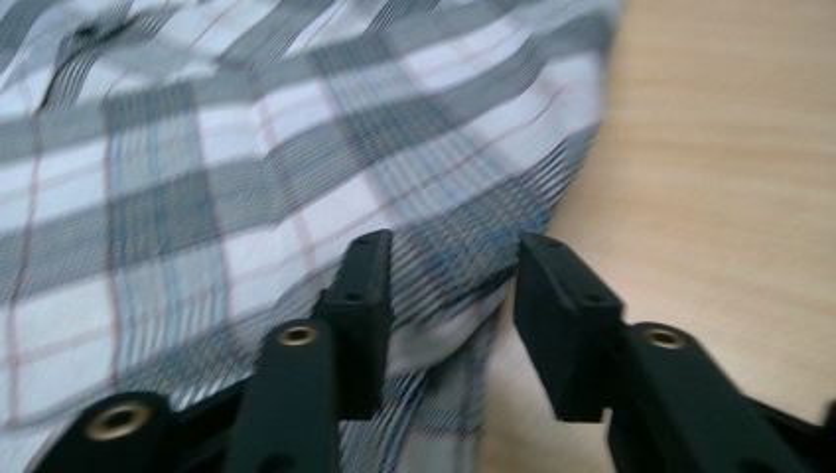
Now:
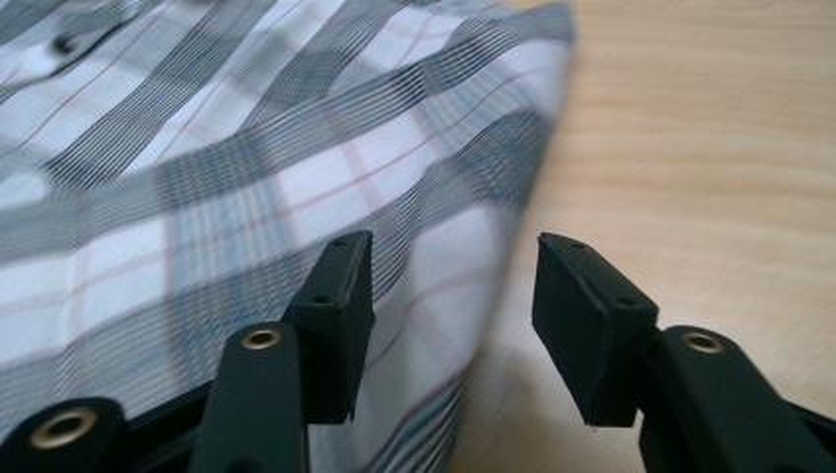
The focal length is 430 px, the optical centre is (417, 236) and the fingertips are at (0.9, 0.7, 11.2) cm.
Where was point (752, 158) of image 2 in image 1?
[781, 129]
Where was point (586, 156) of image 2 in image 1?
[635, 124]
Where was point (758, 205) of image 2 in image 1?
[787, 168]
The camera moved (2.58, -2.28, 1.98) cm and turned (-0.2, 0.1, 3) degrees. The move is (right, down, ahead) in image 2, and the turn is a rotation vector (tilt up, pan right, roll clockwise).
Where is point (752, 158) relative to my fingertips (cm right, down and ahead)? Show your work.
Same point in image 1: (781, 129)
Lens distortion: small
Without the rotation = (781, 129) rotated by (0.2, -0.1, -3) degrees = (774, 109)
Parallax in y = 109 - 158 = -49 px
Pixels from centre = 109 - 236 = -127 px
Depth = (focal length * move down - pixels from centre * move ahead) / parallax = (430 * (-2.28) - (-127) * 1.98) / (-49) = (-980.4 - (-251.46)) / (-49) = -728.94 / (-49) = 14.9 cm
Right of the camera = (x - centre x) * depth / focal length = (752 - 417) * 14.9 / 430 = 11.6 cm
Down from the camera = (y - centre y) * depth / focal length = (158 - 236) * 14.9 / 430 = -2.7 cm
From the fingertips = (right, down, depth) - fingertips = (11.6, -2.7, 14.9) - (0.9, 0.7, 11.2) = (10.7, -3.4, 3.7) cm
Between the fingers? no
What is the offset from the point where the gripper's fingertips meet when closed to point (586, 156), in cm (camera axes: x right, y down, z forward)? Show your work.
Same point in image 1: (635, 124)
Lens distortion: small
Without the rotation = (635, 124) rotated by (0.2, -0.1, -3) degrees = (628, 111)
Parallax in y = 111 - 156 = -45 px
Pixels from centre = 111 - 236 = -125 px
Depth = (focal length * move down - pixels from centre * move ahead) / parallax = (430 * (-2.28) - (-125) * 1.98) / (-45) = (-980.4 - (-247.5)) / (-45) = -732.9 / (-45) = 16.3 cm
Right of the camera = (x - centre x) * depth / focal length = (586 - 417) * 16.3 / 430 = 6.4 cm
Down from the camera = (y - centre y) * depth / focal length = (156 - 236) * 16.3 / 430 = -3.0 cm
From the fingertips = (right, down, depth) - fingertips = (6.4, -3.0, 16.3) - (0.9, 0.7, 11.2) = (5.5, -3.7, 5.1) cm
Between the fingers? no
